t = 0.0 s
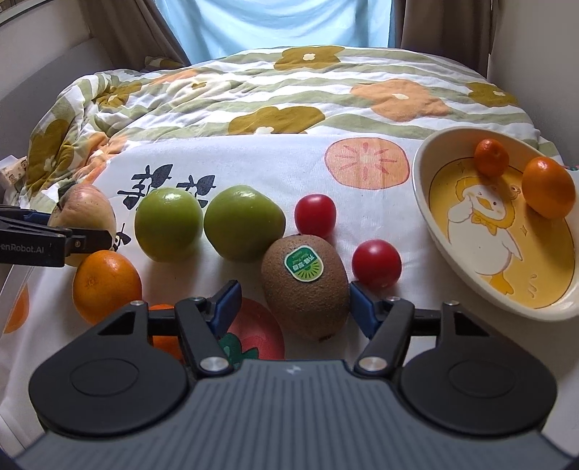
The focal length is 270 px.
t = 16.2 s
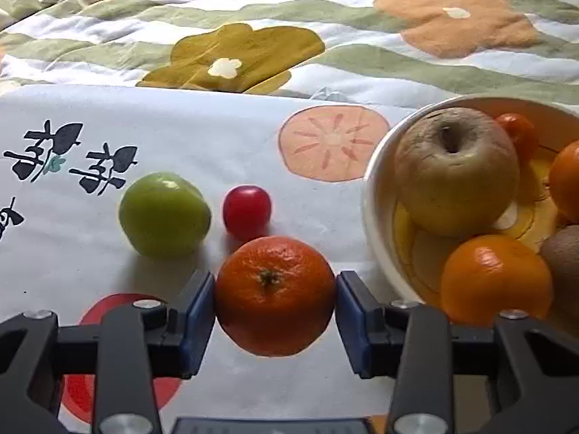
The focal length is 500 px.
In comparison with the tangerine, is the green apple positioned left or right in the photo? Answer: left
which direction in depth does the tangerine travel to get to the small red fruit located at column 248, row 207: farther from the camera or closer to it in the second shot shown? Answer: farther
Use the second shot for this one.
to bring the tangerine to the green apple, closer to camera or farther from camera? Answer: farther
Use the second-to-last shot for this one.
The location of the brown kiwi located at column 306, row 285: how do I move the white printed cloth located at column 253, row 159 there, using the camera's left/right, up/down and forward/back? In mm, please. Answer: right: 47; down: 98; back: 133
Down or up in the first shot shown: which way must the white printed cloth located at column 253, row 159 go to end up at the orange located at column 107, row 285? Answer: down
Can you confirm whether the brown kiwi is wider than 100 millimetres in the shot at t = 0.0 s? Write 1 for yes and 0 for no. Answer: 0
